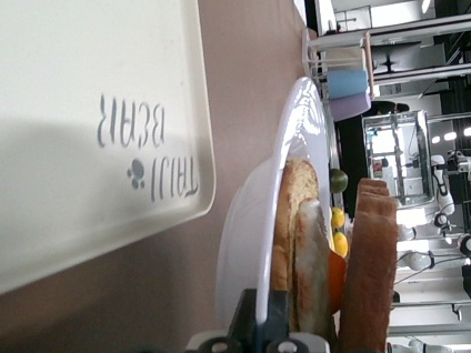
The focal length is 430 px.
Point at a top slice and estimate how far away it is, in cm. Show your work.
Location: (371, 262)
Edges: (348, 267), (395, 273)
Apparent size = √((395 - 348)² + (273 - 267)²) = 47 px
Physical size ≈ 1.8 cm
Depth = focal length × physical size / apparent size = 430 × 1.8 / 47 = 16.5 cm
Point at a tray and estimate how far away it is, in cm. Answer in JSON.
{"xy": [44, 62], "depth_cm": 20.0}
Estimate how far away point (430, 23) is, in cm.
126.2
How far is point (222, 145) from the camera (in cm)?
44.3
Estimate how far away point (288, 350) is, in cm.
11.7
